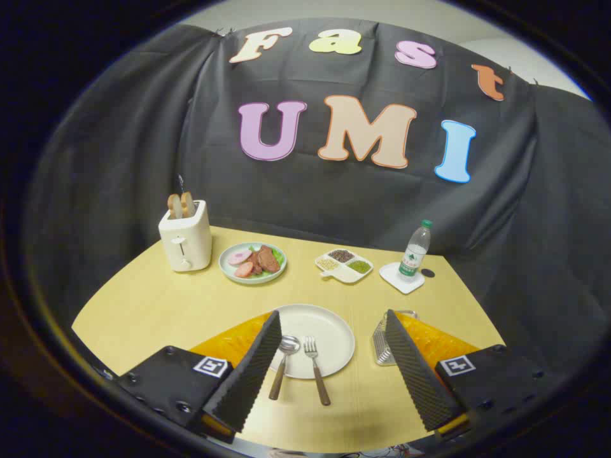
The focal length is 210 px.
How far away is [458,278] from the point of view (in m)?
0.62

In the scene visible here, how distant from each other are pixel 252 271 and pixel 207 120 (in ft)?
2.53

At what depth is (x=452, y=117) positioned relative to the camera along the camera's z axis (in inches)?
21.10

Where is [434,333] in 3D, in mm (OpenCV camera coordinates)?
(72, 69, 89)

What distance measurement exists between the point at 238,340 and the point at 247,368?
2.6 cm

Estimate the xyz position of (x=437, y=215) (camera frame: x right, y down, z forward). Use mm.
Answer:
(526, -67, 717)

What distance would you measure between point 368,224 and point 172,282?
727 millimetres

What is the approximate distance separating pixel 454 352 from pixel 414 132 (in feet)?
2.60

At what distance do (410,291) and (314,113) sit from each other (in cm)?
76.7

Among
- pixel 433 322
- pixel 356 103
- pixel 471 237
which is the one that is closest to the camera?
pixel 433 322

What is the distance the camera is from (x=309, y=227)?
85.3 cm

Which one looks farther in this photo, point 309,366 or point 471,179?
point 471,179

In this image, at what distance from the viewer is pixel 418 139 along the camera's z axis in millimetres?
619

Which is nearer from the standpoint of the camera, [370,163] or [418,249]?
[418,249]

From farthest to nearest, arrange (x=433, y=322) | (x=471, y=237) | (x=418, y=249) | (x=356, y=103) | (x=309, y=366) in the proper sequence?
(x=471, y=237) → (x=356, y=103) → (x=418, y=249) → (x=433, y=322) → (x=309, y=366)

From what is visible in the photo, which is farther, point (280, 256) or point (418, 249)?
point (280, 256)

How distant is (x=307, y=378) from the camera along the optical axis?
265 millimetres

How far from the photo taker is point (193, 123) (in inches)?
29.36

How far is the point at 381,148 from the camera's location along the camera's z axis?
2.187 ft

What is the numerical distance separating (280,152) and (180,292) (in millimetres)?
635

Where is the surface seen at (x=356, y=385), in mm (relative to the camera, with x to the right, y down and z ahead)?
(74, 309, 252)

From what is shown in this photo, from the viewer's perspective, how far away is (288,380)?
26.5 centimetres

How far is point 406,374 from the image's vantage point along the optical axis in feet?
0.24
